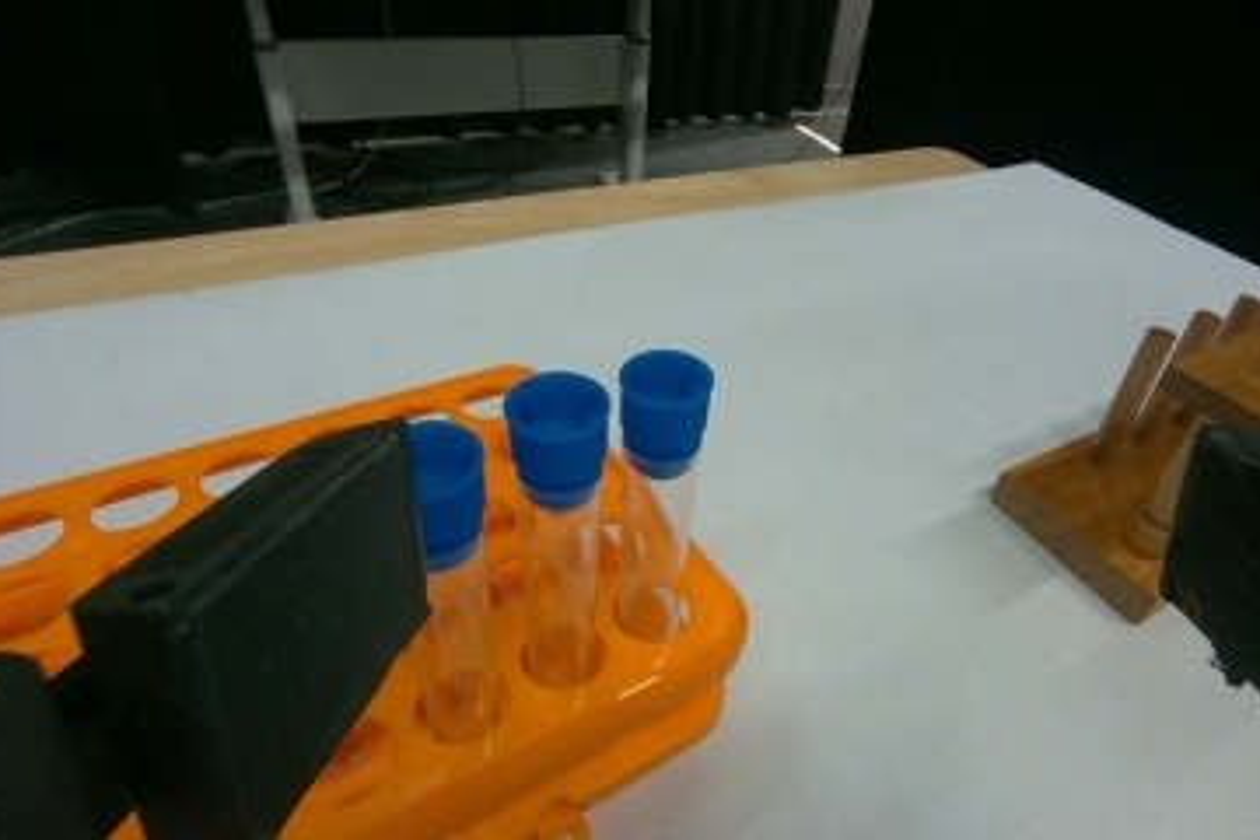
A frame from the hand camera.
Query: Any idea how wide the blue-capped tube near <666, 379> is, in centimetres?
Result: I'd put it at 1.3 cm.
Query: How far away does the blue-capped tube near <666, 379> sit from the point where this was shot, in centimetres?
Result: The blue-capped tube near <666, 379> sits about 13.6 cm away.
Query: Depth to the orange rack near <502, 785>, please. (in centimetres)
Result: 14.7 cm.
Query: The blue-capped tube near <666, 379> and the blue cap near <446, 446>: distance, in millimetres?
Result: Around 40 mm, point to point.
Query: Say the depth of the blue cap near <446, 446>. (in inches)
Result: Estimated at 4.4 in.
